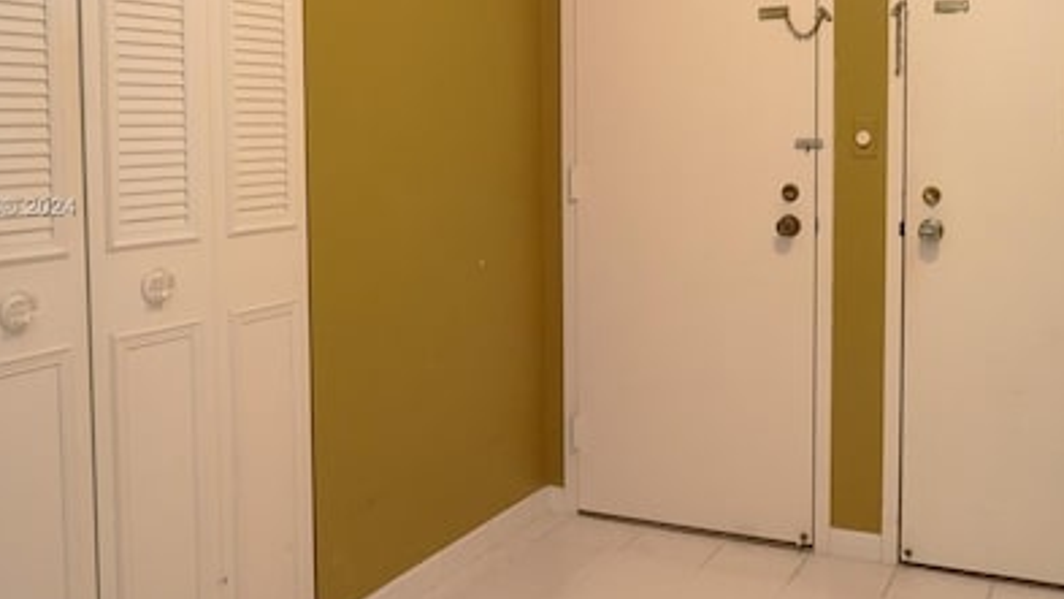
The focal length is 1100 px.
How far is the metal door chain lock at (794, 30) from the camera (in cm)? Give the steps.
Edge pixels: (758, 19), (833, 21)
Physical size ≈ 21.9 cm
Size in pixels = sqrt((833 - 758)^2 + (21 - 19)^2) = 75 px
Distance from the camera = focal length * physical size / size in pixels = 1100 * 21.9 / 75 = 321.2 cm
